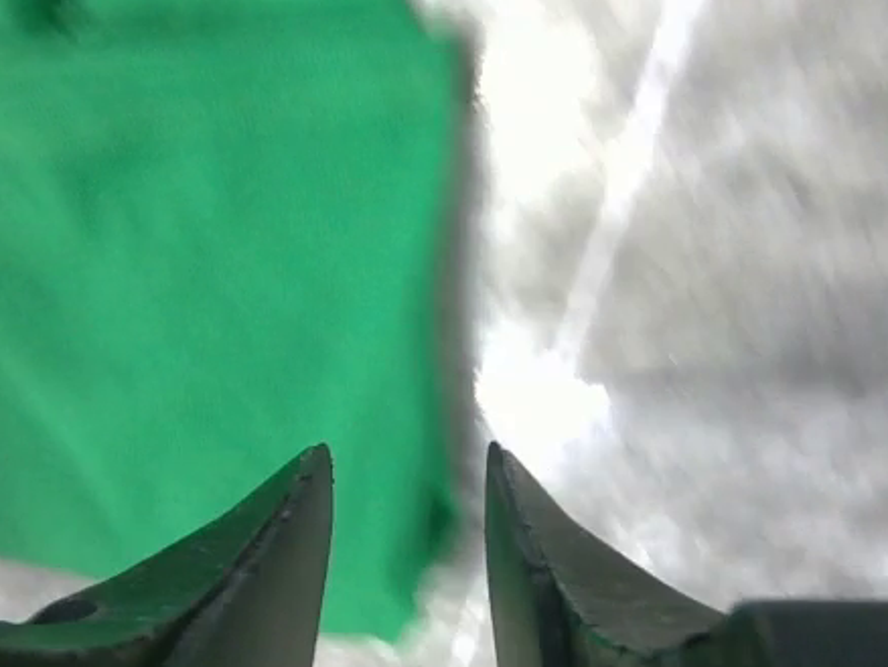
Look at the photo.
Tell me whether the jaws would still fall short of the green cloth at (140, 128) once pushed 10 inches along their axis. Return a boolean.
false
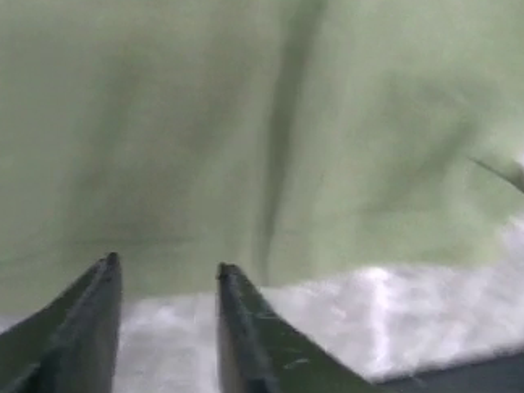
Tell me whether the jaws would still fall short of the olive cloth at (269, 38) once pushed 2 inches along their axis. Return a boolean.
true
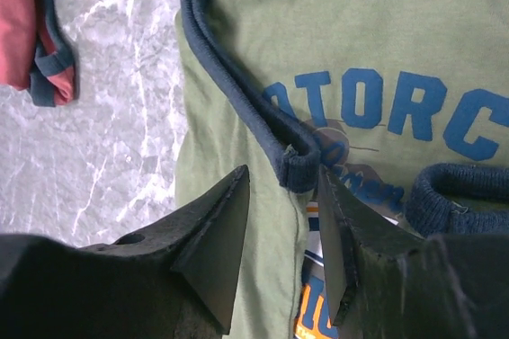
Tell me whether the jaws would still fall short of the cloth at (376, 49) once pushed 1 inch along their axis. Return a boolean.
true
